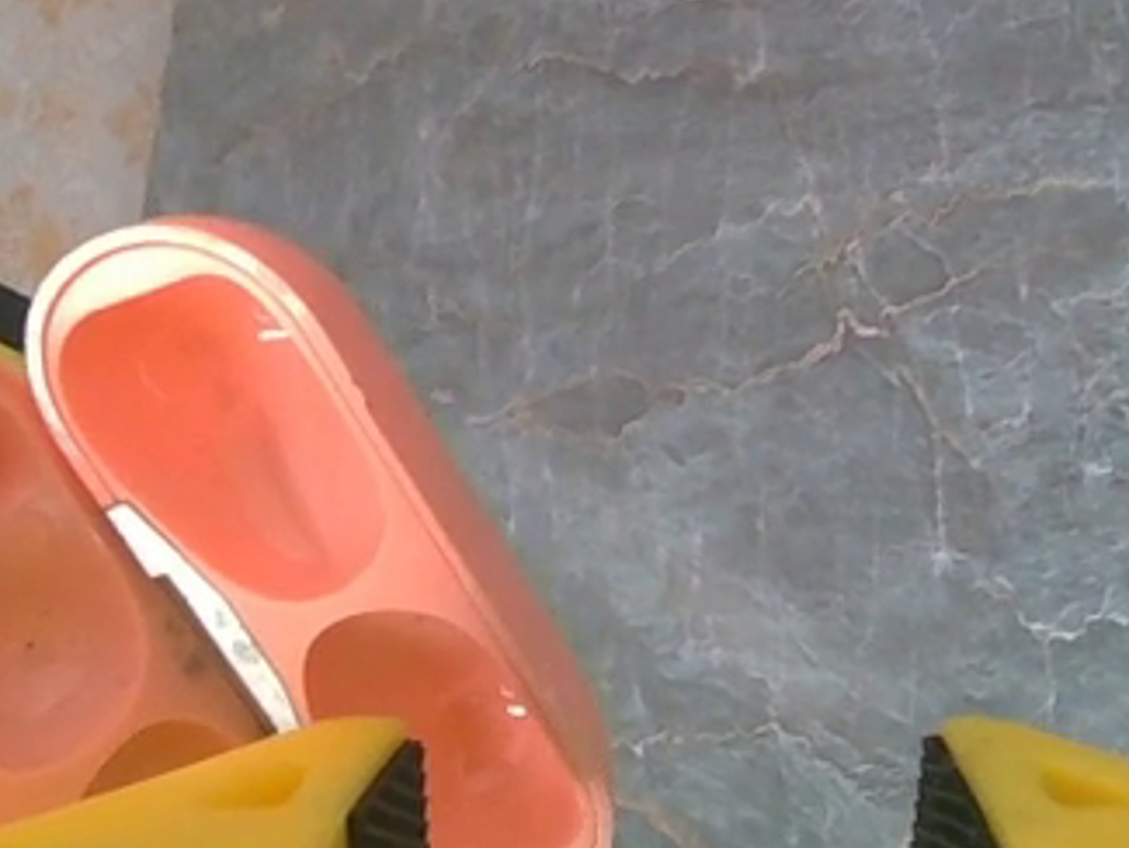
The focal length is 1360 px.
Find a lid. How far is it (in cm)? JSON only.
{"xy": [217, 387], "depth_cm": 9.7}
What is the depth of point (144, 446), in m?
0.097
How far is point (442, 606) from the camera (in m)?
0.097
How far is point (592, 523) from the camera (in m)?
0.354
